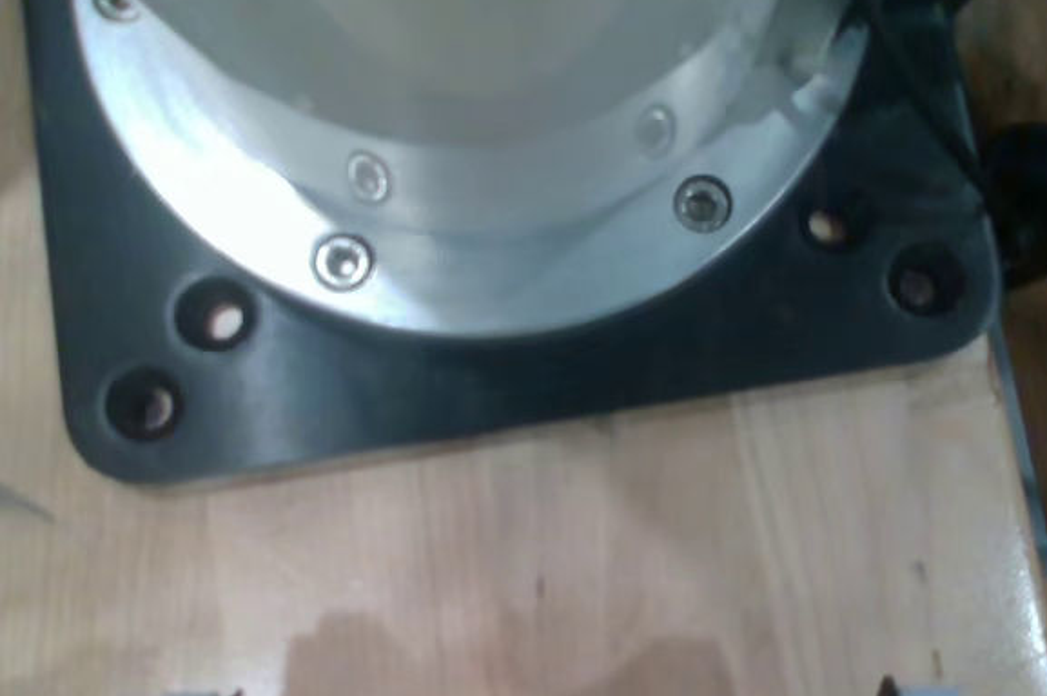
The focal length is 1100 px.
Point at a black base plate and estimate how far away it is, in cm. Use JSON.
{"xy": [313, 390], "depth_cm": 17.2}
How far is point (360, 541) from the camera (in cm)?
17.4
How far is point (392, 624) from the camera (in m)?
0.172
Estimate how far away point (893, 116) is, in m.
0.178
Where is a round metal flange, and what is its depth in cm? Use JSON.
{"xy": [541, 229], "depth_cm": 16.2}
